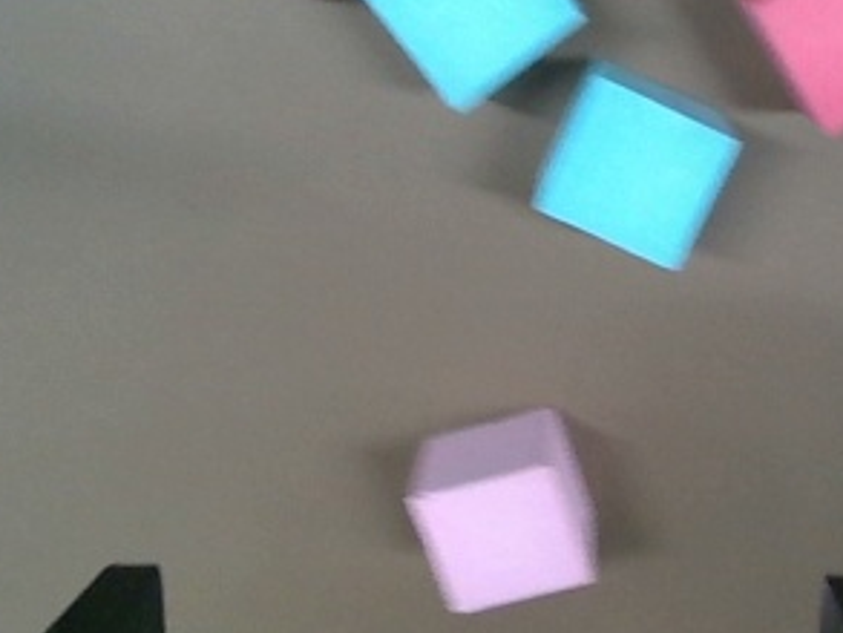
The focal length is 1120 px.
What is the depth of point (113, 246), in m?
0.515
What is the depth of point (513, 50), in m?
0.429
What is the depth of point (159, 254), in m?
0.515
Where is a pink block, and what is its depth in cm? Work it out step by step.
Position in the image: (496, 510)
Endpoints: (477, 423), (524, 598)
Apparent size = sqrt((524 - 477)^2 + (598 - 423)^2) = 181 px
True size ≈ 8.2 cm
Distance = focal length * true size / apparent size = 1120 * 8.2 / 181 = 50.7 cm
